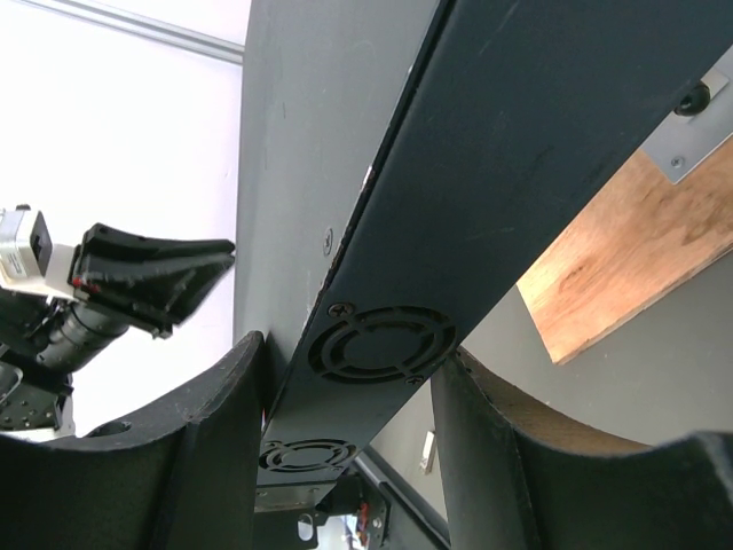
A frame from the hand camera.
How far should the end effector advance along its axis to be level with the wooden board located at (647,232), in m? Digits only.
0.170
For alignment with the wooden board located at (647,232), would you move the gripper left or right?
right
